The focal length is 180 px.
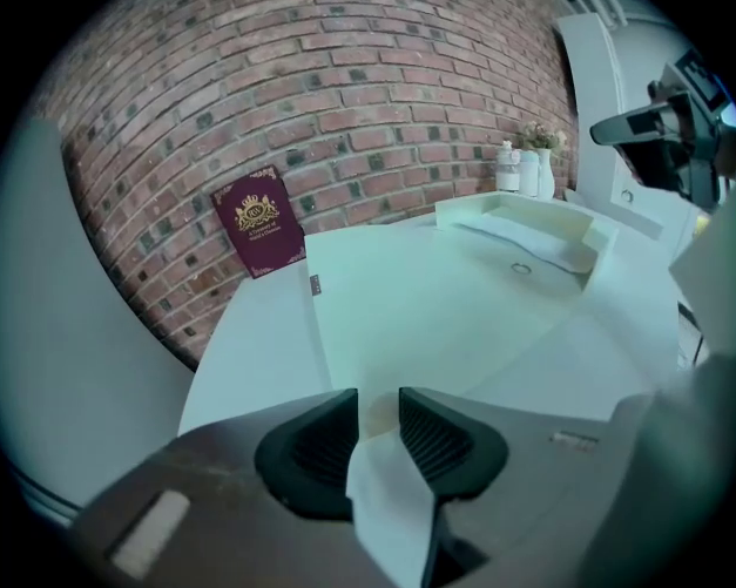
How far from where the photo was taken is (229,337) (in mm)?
240

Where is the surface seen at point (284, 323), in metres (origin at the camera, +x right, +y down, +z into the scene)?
(-0.120, 0.042, 0.240)

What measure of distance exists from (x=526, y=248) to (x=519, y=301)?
13.8 centimetres

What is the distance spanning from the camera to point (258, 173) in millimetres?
286

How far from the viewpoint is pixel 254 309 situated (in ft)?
0.947

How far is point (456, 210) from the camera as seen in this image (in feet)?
1.181

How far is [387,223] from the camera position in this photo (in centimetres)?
48.5

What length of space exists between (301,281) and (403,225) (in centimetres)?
29.2

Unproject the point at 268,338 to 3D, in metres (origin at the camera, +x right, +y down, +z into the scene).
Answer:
(-0.137, 0.060, 0.221)

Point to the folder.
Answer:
(464, 302)

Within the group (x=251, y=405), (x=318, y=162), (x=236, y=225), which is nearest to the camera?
(x=251, y=405)

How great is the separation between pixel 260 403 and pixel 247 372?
52 mm

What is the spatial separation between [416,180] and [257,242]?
43.9cm

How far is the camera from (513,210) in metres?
0.329

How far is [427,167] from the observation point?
0.427 metres

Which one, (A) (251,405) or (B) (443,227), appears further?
(B) (443,227)

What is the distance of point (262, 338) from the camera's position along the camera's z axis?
0.223 metres

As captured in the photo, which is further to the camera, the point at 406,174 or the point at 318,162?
the point at 406,174
